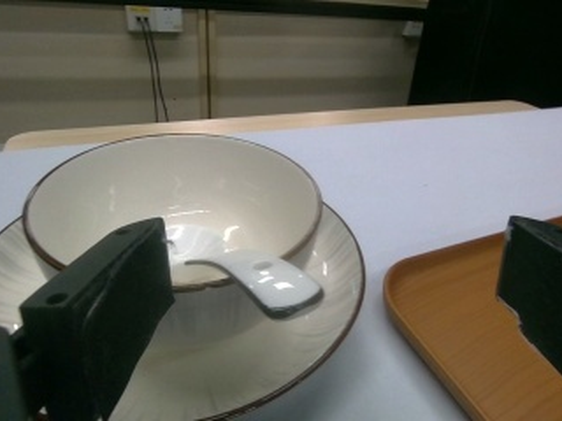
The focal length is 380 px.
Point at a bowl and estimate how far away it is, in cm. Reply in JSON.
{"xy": [232, 195], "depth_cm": 20.6}
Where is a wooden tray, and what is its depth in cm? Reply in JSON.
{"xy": [504, 383], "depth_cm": 17.5}
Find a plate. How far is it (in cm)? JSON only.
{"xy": [208, 378], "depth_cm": 16.3}
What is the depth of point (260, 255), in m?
0.120
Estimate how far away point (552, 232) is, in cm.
8.1
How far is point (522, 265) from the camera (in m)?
0.085
